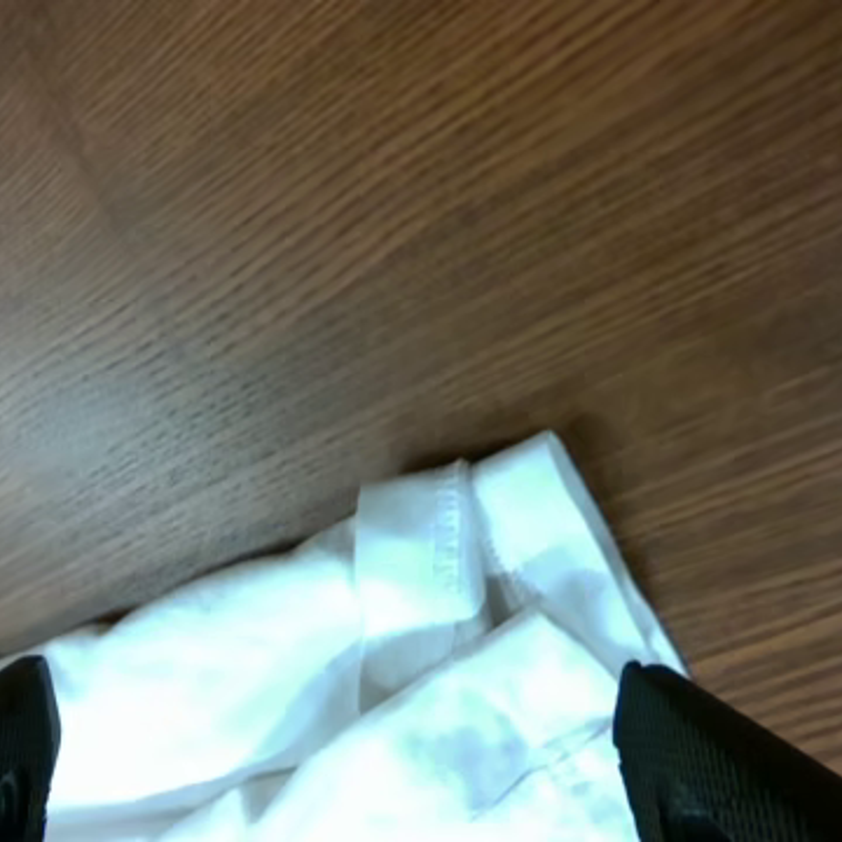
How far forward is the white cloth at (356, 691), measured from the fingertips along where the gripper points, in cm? 7.7 centimetres
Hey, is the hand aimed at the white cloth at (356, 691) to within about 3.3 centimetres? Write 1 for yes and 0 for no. 0
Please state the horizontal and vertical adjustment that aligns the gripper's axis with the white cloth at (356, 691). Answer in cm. 0.1 centimetres right, then 7.4 centimetres down
